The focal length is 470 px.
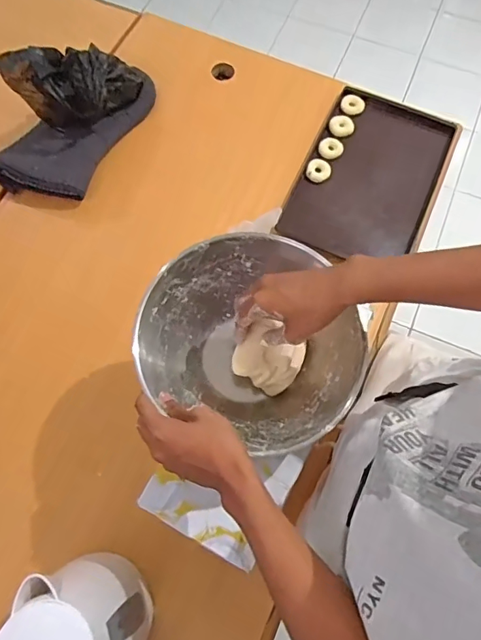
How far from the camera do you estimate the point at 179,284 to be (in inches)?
23.68

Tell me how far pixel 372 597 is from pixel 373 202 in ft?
2.33

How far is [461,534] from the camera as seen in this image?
0.30 meters

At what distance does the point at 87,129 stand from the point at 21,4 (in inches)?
16.85

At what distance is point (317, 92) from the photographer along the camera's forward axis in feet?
3.24

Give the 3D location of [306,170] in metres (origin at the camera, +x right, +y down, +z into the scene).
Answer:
(0.126, -0.284, 0.895)

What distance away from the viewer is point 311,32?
1.99 m

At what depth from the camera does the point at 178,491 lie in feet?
1.91

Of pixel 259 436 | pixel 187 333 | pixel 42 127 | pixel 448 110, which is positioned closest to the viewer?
pixel 259 436

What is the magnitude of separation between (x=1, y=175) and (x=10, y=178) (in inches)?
0.79

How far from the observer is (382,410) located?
529 millimetres

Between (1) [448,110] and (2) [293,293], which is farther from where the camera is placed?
(1) [448,110]

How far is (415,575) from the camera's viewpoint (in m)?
0.32

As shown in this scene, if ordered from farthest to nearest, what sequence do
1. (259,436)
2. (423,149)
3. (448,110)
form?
(448,110)
(423,149)
(259,436)

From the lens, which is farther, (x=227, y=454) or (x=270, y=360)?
(x=270, y=360)

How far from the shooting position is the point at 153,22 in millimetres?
945

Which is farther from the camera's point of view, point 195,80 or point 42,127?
point 195,80

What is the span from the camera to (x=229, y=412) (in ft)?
2.01

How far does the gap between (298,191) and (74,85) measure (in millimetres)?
427

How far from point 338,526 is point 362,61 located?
2038 mm

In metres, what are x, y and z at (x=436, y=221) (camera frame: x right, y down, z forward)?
(0.714, -0.361, 1.725)

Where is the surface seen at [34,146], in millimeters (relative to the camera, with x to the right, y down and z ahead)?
(-365, -309, 839)

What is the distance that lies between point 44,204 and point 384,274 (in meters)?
0.66
